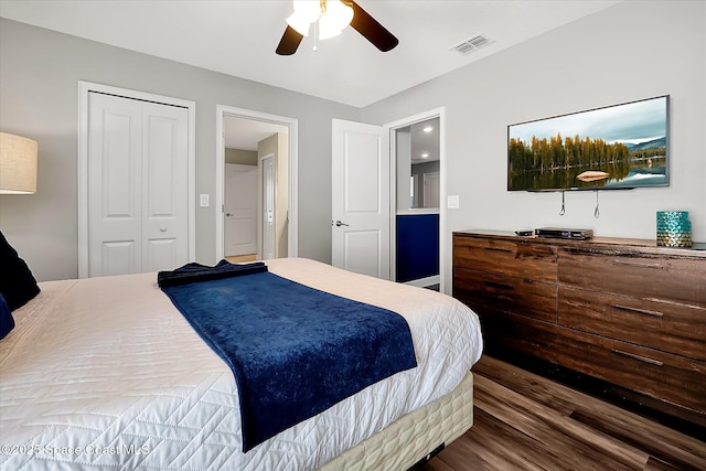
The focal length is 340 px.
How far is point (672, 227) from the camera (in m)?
1.89
